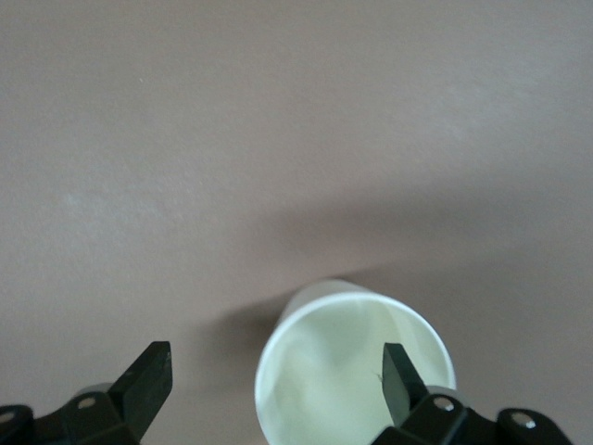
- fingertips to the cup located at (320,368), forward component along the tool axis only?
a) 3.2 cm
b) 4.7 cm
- b
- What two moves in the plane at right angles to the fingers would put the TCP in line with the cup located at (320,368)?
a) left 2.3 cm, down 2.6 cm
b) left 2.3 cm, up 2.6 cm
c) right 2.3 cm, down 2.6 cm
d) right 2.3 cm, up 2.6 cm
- c
